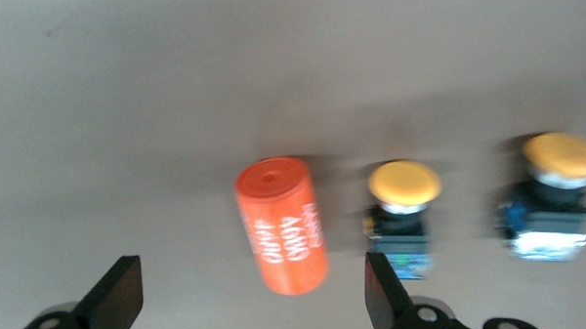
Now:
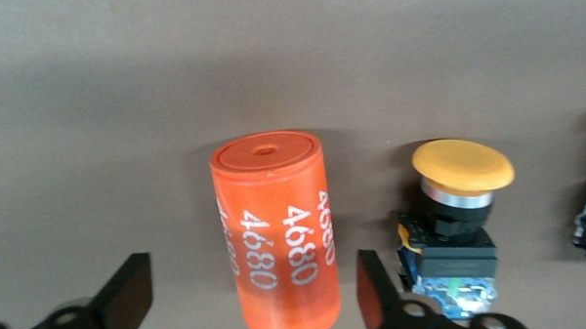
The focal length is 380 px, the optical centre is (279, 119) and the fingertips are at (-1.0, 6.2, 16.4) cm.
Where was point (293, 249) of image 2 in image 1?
[290, 240]
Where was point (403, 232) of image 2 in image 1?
[367, 223]
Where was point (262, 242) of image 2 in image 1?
[269, 236]
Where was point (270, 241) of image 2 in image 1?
[274, 236]
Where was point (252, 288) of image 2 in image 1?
[265, 262]
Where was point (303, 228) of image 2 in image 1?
[296, 228]
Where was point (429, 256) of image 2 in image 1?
[382, 241]
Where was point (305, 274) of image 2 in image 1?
[299, 254]
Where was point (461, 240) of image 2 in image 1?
[404, 231]
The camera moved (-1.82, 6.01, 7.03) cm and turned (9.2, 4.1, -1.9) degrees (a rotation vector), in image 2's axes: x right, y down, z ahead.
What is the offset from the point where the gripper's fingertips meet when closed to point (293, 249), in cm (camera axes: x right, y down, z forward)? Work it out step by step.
Match in image 1: (290, 240)
Lens distortion: small
With the camera's turn undone = (290, 240) rotated by (-9.2, -4.1, 1.9) degrees = (257, 311)
Disparity in y = 311 - 249 = 62 px
Pixels from centre = 311 - 119 = 192 px
Depth = (focal length × move down - pixels from centre × move ahead) / disparity = (380 × 6.01 - 192 × 7.03) / 62 = (2283.8 - 1349.76) / 62 = 934.04 / 62 = 15.1 cm
Right of the camera = (x - centre x) × depth / focal length = (293 - 279) × 15.1 / 380 = 0.6 cm
Down from the camera = (y - centre y) × depth / focal length = (249 - 119) × 15.1 / 380 = 5.2 cm
Offset = (right, down, depth) - fingertips = (0.6, 5.2, 15.1) - (-1.0, 6.2, 16.4) = (1.6, -1.0, -1.3) cm
If I closed now, would that point be between the fingertips? maybe
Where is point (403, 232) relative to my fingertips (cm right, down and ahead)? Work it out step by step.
Match in image 1: (367, 223)
Lens distortion: small
With the camera's turn undone = (367, 223) rotated by (-9.2, -4.1, 1.9) degrees = (338, 293)
Disparity in x = 338 - 403 = -65 px
Pixels from centre = 338 - 279 = 59 px
Depth = (focal length × move right - pixels from centre × move ahead) / disparity = (380 × (-1.82) - 59 × 7.03) / (-65) = (-691.6 - 414.77) / (-65) = -1106.37 / (-65) = 17.0 cm
Right of the camera = (x - centre x) × depth / focal length = (403 - 279) × 17.0 / 380 = 5.5 cm
Down from the camera = (y - centre y) × depth / focal length = (232 - 119) × 17.0 / 380 = 5.1 cm
Offset = (right, down, depth) - fingertips = (5.5, 5.1, 17.0) - (-1.0, 6.2, 16.4) = (6.5, -1.1, 0.6) cm
If I closed now, would that point be between the fingertips? no
